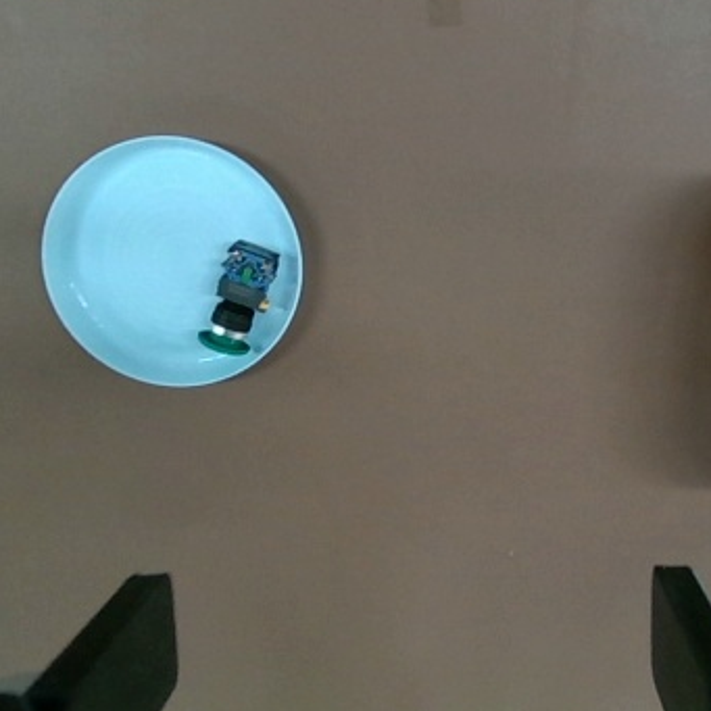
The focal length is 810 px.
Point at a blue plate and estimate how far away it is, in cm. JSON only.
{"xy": [151, 211], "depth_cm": 59.2}
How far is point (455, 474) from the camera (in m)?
0.649
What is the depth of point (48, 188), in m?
0.587
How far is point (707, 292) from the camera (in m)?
0.623
